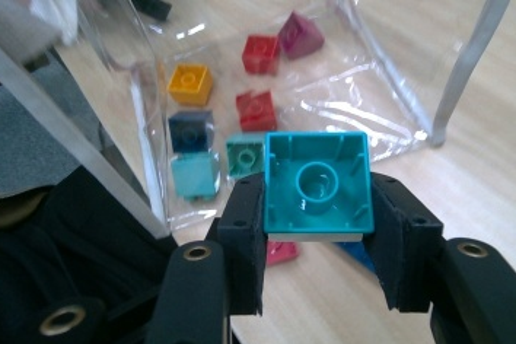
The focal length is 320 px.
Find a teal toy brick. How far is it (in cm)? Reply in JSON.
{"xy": [308, 150], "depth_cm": 10.1}
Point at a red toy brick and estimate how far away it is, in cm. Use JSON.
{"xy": [255, 105], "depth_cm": 27.8}
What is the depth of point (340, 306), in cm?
21.8
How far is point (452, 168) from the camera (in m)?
0.256
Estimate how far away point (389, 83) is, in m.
0.300
